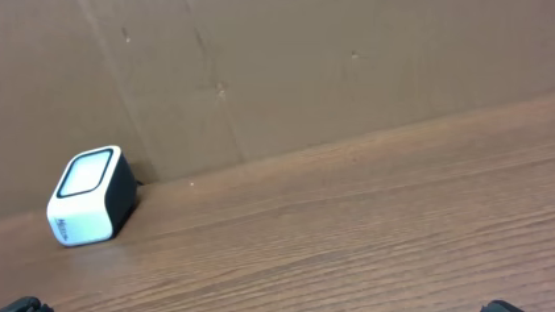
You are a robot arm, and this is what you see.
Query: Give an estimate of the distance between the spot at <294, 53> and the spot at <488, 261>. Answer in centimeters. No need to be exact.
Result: It comes to 36 centimetres.
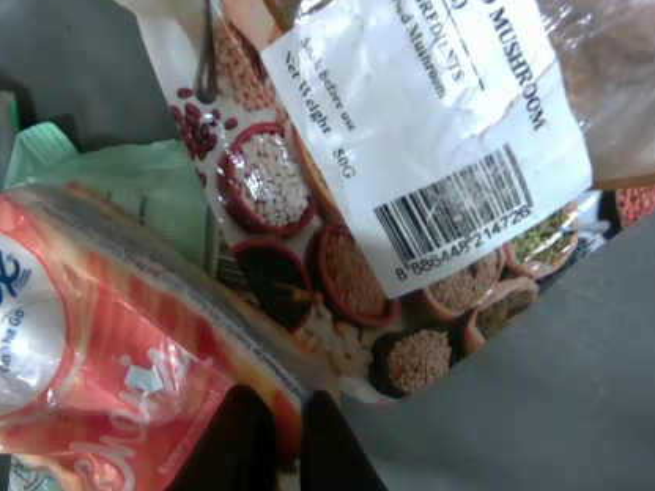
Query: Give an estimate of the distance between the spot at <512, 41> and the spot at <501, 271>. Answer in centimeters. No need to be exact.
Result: It comes to 4 centimetres.
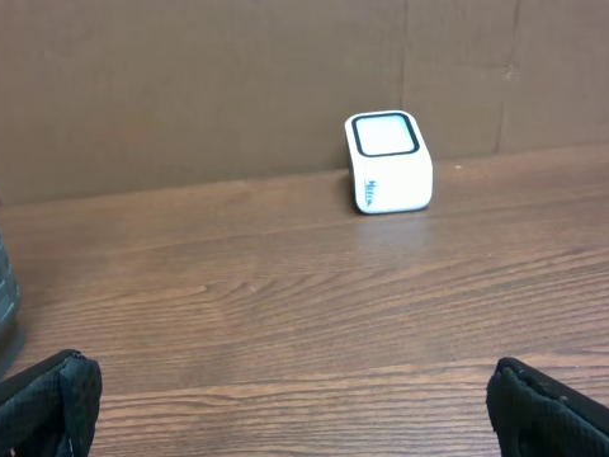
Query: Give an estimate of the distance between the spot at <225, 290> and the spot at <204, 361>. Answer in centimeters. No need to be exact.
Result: It comes to 9 centimetres.
